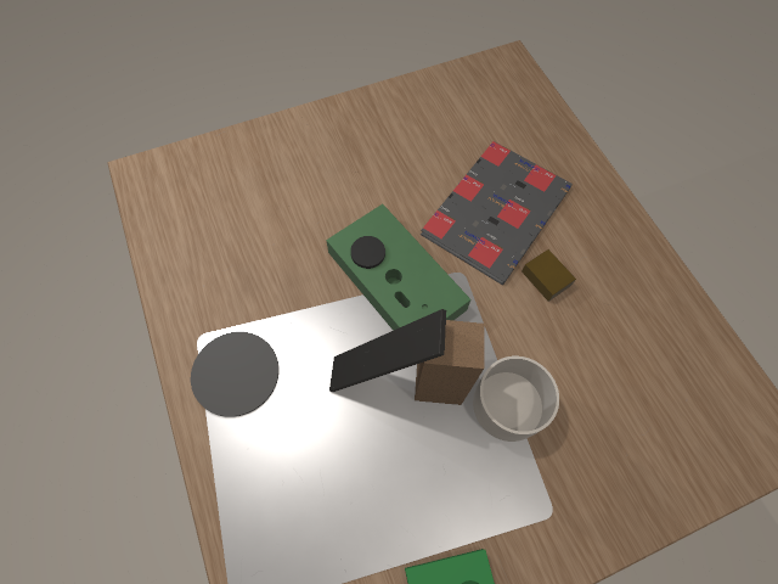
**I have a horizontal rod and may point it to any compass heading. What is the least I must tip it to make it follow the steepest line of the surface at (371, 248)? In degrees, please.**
0

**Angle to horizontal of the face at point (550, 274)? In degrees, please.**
0

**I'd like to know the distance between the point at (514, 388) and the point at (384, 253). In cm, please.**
22.2

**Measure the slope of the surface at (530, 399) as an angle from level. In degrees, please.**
0

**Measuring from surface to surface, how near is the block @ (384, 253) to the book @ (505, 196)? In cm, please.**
2.4

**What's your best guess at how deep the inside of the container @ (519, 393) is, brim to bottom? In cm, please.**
5.0

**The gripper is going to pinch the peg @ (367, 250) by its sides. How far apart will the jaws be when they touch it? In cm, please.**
4.3

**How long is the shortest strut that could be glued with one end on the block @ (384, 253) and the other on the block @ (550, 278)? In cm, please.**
9.2

